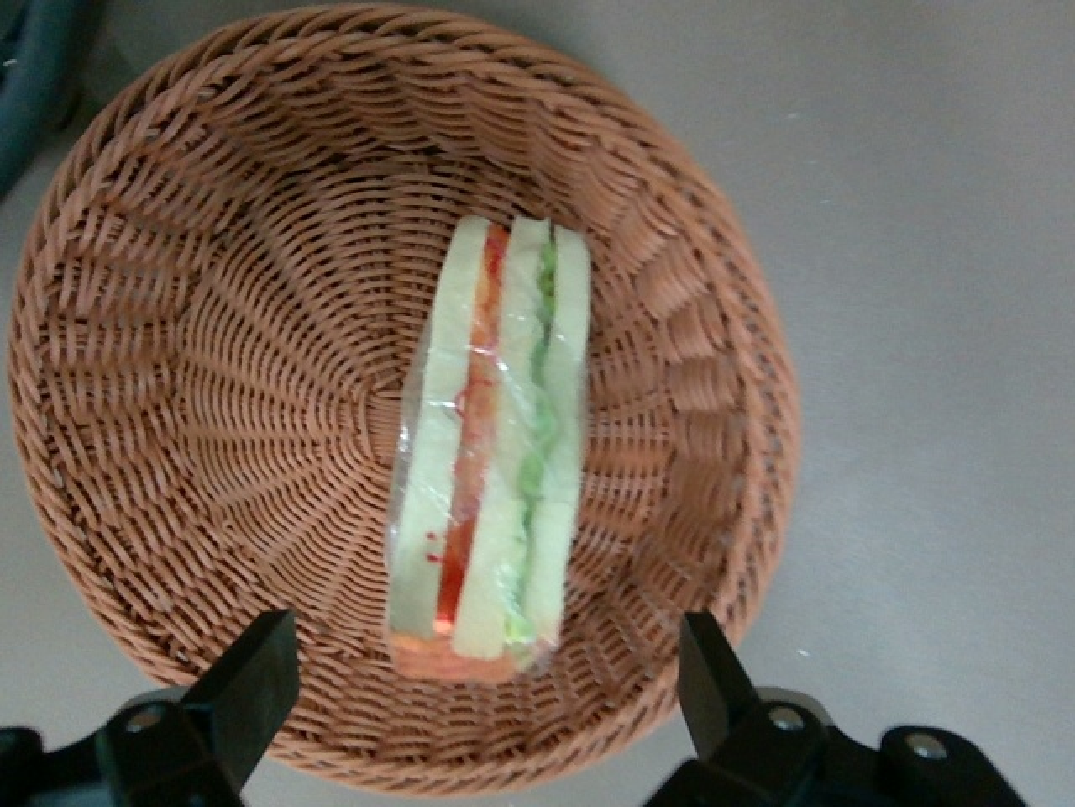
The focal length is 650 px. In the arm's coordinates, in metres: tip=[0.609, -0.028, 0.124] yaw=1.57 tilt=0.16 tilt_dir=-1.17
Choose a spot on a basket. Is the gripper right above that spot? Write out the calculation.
Basket: pixel (237, 244)
Going straight down, the gripper lands at: (493, 620)
Gap right in the picture ≈ -0.127 m
Gap up in the picture ≈ 0.097 m
Picture right, in the arm's axes = (cos(yaw), sin(yaw)) = (cos(1.57), sin(1.57)) = (0.001, 1.000)
Picture up, in the arm's axes = (-sin(yaw), cos(yaw)) = (-1.000, 0.001)
Move = gap right × picture right + gap up × picture up = -0.127 × (0.001, 1.000) + 0.097 × (-1.000, 0.001) = (-0.097, -0.127) m
Target = tip + move = (0.609, -0.028) + (-0.097, -0.127) = (0.512, -0.155) m
Distance to move = √((-0.097)² + (-0.127)²) = 0.160 m
Lined up (within 0.02 m)? 0.160 ≥ 0.02, so no
